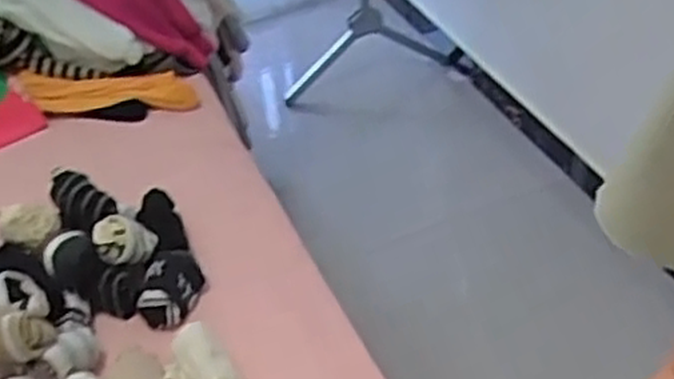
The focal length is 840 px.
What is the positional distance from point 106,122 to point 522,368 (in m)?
1.199

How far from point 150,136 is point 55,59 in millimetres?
242

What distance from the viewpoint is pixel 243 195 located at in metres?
1.249

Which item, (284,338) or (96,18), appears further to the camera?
(96,18)

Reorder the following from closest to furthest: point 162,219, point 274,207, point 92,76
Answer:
point 162,219 → point 274,207 → point 92,76

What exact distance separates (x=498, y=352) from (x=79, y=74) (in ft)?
3.836

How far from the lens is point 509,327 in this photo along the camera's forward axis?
2010mm

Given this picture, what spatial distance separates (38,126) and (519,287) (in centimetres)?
118.7

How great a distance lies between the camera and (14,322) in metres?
0.862

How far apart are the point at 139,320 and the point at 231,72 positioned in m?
0.840

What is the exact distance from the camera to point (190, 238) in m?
1.085

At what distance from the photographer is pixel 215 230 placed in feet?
3.743

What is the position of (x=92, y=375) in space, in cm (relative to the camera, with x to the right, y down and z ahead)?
(-26.5, 20.2, 89.9)

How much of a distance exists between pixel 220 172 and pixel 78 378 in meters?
0.439

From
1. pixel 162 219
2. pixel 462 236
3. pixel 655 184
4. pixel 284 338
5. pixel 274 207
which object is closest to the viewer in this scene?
pixel 655 184

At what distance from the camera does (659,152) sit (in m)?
0.302

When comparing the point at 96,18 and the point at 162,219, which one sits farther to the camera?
the point at 96,18

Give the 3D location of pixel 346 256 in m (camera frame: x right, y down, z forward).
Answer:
(0.020, 0.147, 1.841)

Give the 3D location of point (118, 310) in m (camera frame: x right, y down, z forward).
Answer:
(-0.265, 0.146, 1.007)

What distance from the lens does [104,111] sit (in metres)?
1.328

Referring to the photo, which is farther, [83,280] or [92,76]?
[92,76]

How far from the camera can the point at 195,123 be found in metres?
1.303

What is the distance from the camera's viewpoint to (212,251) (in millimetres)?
1079
